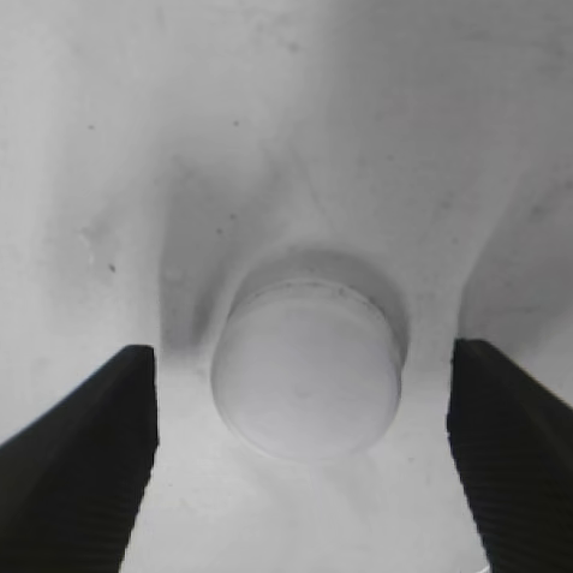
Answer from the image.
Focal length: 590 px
(1) Distance of the cap from the lens? Round it. Answer in a sentence.
Solution: In this image, the depth of the cap is roughly 12 centimeters.
(2) Verify: width of the cap > 2 centimeters?
Solution: yes
